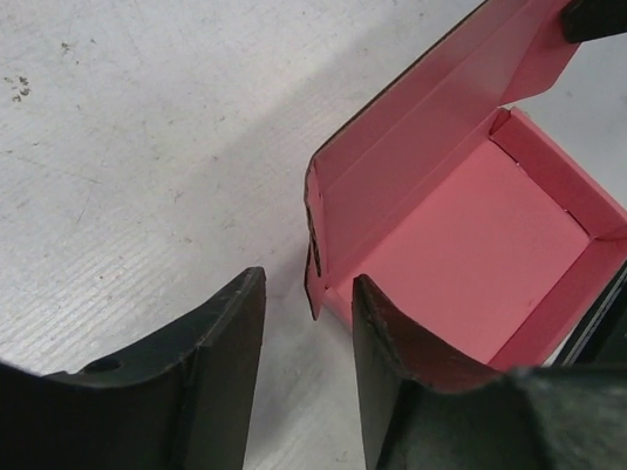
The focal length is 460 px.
Prompt: Which is at less depth: the spot at (x=18, y=136) or the spot at (x=190, y=468)?
Response: the spot at (x=190, y=468)

Prompt: What depth would a depth sensor at the camera report for the spot at (x=89, y=302) (cm)? Round it.
Response: about 18 cm

Prompt: How far is the spot at (x=181, y=295) from where the picture was taken (cm)? Round it.
Response: about 19 cm

Prompt: Tell me the distance between the camera and the spot at (x=20, y=218). Answer in cm. Round it.
Response: about 18 cm

